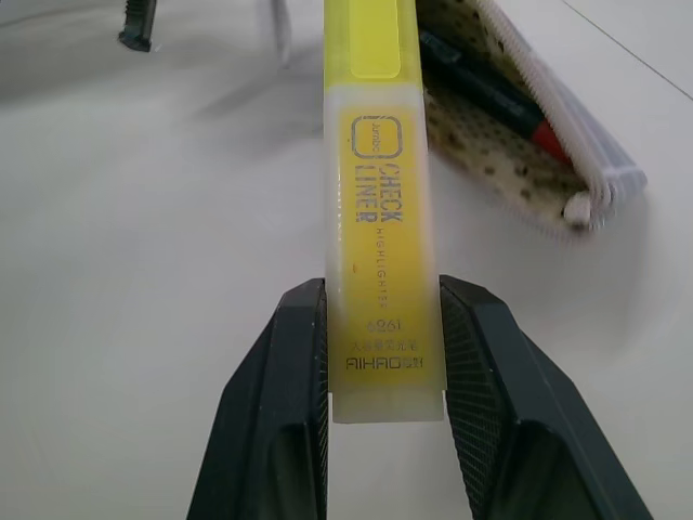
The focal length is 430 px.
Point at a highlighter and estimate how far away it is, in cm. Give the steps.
Pixel: (386, 358)
Edge pixels: (327, 212), (429, 209)
Apparent size = sqrt((429 - 327)**2 + (212 - 209)**2) = 102 px
Physical size ~ 2.2 cm
Distance from the camera = focal length * physical size / apparent size = 430 * 2.2 / 102 = 9.3 cm
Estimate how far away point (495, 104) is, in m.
0.216
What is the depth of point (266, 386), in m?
0.063
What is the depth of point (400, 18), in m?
0.108
